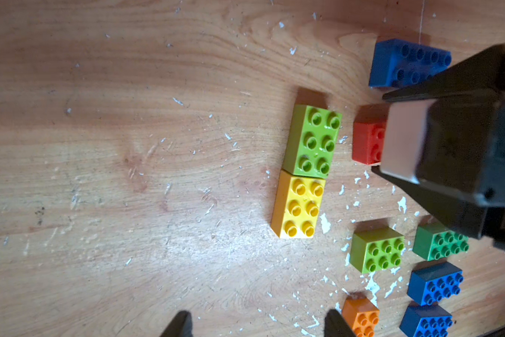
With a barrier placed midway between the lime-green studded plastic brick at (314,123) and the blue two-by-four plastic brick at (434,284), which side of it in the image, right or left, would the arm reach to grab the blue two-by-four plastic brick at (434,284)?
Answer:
right
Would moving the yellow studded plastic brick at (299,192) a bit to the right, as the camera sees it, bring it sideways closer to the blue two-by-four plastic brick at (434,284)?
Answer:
yes
